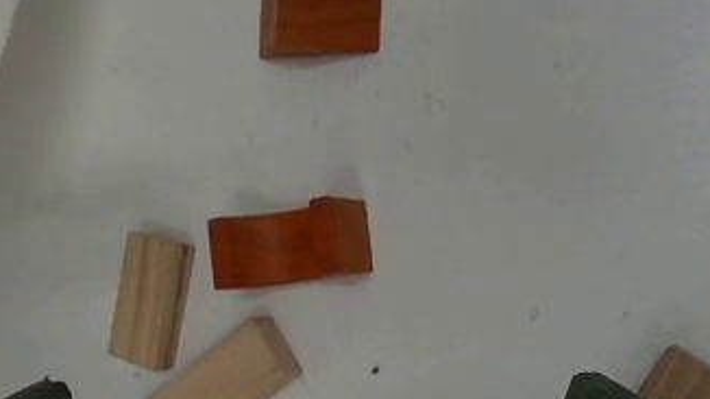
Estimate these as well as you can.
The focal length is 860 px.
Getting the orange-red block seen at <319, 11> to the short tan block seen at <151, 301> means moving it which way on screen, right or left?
left

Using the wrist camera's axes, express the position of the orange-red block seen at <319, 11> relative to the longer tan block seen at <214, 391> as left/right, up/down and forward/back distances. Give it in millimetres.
right: 47 mm, up: 153 mm and back: 39 mm

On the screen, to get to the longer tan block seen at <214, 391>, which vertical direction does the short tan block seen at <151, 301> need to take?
down

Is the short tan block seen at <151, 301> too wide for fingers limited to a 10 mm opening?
yes

